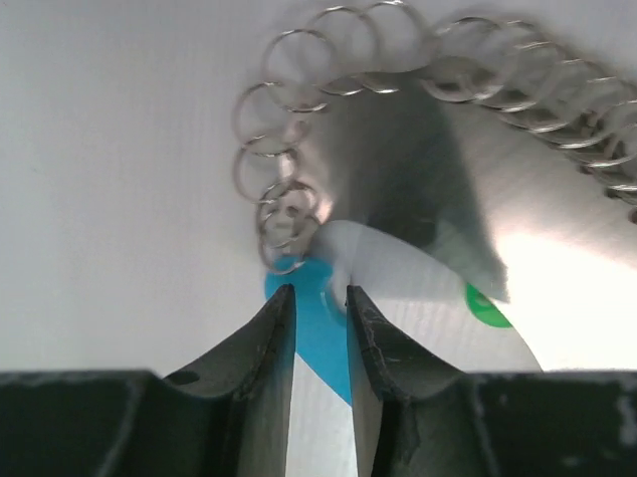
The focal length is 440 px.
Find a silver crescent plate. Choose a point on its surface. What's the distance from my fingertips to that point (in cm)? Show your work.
Where the fingertips would meet: pixel (319, 295), depth ≈ 14.9 cm
Silver crescent plate: pixel (418, 170), depth ≈ 12.5 cm
Ahead = object depth − fingertip depth = 12.5 − 14.9 = -2.4 cm
Right of the fingertips ≈ 2.9 cm
Down from the fingertips ≈ -3.9 cm
Distance = √(ahead² + right² + down²) = √((-2.4)² + 2.9² + (-3.9)²) = 5.4 cm
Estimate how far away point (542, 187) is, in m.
0.118
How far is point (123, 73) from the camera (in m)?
0.142
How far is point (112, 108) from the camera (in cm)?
15.0
